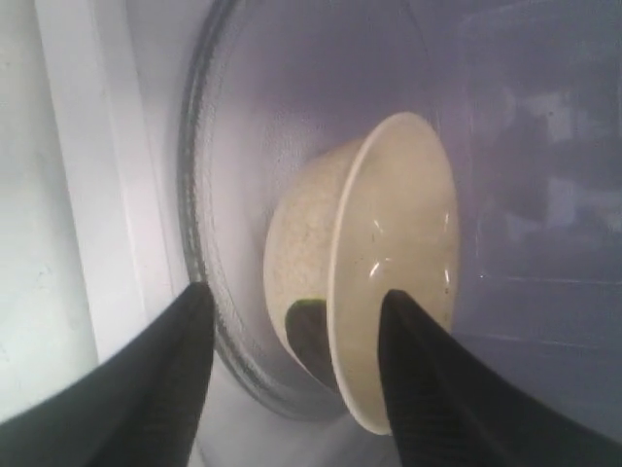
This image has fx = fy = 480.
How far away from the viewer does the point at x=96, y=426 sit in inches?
About 2.5 inches.
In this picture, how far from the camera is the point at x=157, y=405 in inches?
About 3.1 inches.
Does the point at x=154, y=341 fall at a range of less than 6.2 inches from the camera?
Yes.
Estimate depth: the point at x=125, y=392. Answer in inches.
About 2.9 inches.
